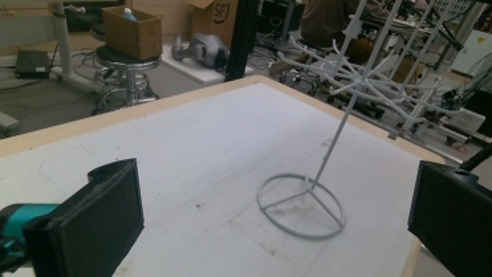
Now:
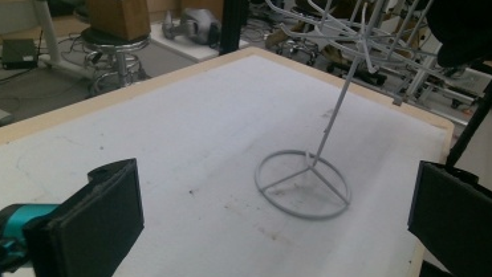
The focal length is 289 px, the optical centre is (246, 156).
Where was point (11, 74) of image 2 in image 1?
[22, 83]
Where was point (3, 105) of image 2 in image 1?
[12, 112]
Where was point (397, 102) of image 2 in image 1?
[392, 136]
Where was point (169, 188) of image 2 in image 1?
[177, 201]
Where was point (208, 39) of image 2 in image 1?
[215, 63]
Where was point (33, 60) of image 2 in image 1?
[45, 71]
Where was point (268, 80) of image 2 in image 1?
[272, 107]
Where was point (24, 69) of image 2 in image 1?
[35, 79]
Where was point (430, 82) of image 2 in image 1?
[426, 119]
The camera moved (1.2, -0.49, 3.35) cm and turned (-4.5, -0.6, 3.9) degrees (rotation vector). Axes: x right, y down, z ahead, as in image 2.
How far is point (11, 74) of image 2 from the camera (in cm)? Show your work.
Match in image 1: (22, 83)
Lens distortion: small
With the camera's turn undone = (22, 83) rotated by (4.5, 0.6, -3.9) degrees = (17, 75)
Shift in x = 17 - 11 = 6 px, too small to triangulate
Depth ~ 175.4 cm
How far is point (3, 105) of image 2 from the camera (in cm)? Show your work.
Match in image 1: (12, 112)
Lens distortion: small
With the camera's turn undone = (12, 112) rotated by (4.5, 0.6, -3.9) degrees = (11, 105)
Shift in x = 11 - 3 = 8 px, too small to triangulate
Depth ~ 151.0 cm
